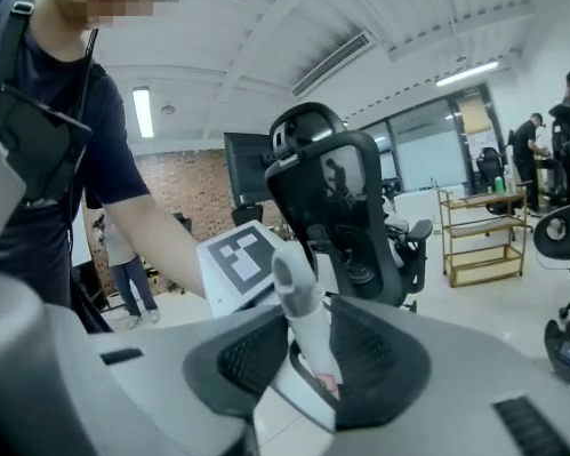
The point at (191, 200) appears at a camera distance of 317.2 cm.
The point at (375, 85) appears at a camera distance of 235.9 cm.
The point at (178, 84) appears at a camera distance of 173.0 cm.
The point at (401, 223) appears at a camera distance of 62.8 cm.
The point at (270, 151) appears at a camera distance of 162.7 cm.
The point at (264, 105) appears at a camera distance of 276.2 cm.
